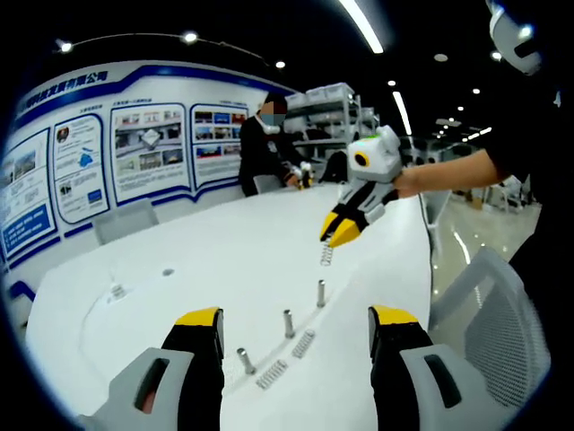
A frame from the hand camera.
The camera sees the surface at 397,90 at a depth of 323.9 cm.
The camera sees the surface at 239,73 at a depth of 217.6 cm.
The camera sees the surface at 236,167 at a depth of 255.9 cm.
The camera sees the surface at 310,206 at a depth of 103.9 cm.
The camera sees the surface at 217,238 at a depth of 67.2 cm.
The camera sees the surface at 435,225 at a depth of 80.5 cm.
